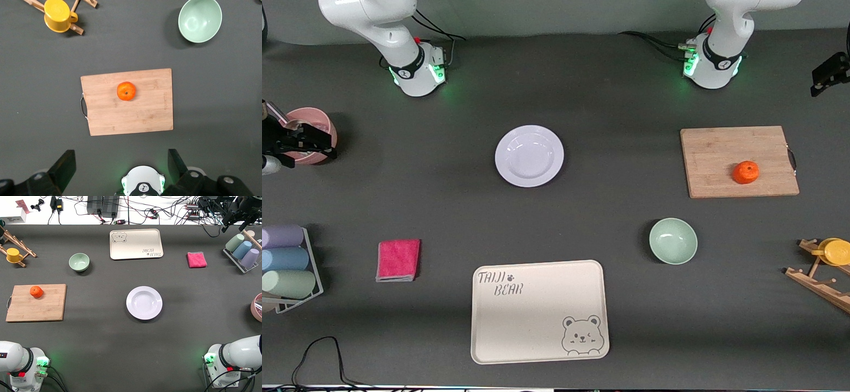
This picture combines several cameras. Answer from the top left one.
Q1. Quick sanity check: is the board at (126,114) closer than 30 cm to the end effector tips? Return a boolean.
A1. False

